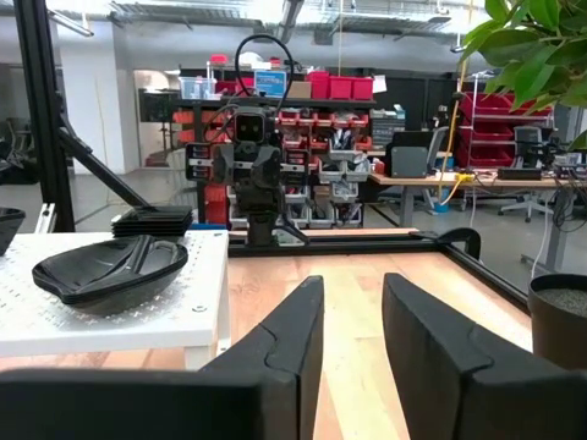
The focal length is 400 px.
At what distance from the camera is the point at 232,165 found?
23.29 inches

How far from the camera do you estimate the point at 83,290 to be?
0.22 m

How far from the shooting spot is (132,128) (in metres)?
4.88

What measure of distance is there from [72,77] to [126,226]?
5229 mm

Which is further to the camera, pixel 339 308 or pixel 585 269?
pixel 585 269

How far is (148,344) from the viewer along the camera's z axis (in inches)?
8.99

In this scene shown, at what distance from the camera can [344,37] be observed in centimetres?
479.8

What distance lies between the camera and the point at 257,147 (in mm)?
613

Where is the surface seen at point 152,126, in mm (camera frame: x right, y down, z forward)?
(-1697, -1127, 4837)

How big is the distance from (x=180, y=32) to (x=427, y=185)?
3.84 meters

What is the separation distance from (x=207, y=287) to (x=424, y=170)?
7.740ft

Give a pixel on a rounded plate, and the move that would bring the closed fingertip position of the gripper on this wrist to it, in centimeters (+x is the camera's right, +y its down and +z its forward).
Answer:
(110, 271), offset (-12.8, 1.3, 14.0)

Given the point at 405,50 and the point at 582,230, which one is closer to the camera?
the point at 582,230

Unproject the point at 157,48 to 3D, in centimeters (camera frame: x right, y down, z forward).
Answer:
(-163.5, -206.7, 481.7)

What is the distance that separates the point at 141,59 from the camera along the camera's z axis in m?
4.82

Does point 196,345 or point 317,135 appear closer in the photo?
point 196,345

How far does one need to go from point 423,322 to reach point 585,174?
3212 mm

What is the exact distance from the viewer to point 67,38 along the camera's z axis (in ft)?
15.27
